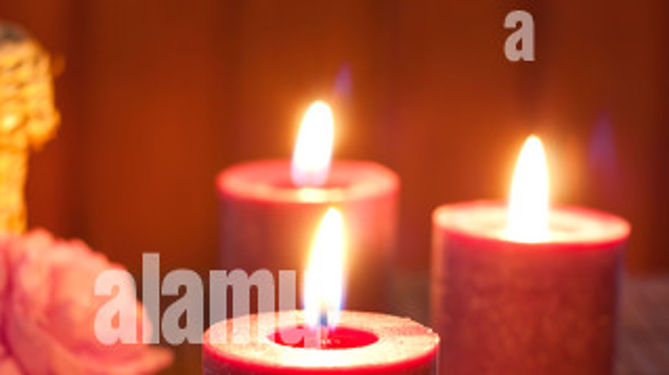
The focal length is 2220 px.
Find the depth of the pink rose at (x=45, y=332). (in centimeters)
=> It's 55.9 centimeters away.
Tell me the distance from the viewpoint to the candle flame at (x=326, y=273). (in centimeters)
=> Estimated at 49.7 centimeters.
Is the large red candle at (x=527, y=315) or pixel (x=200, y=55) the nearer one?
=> Pretty sure it's the large red candle at (x=527, y=315).
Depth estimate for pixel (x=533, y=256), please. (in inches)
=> About 21.7 inches from the camera.
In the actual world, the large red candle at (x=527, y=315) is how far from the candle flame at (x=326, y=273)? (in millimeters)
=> They're about 79 millimeters apart.
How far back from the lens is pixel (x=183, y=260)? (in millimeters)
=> About 682 millimeters from the camera.
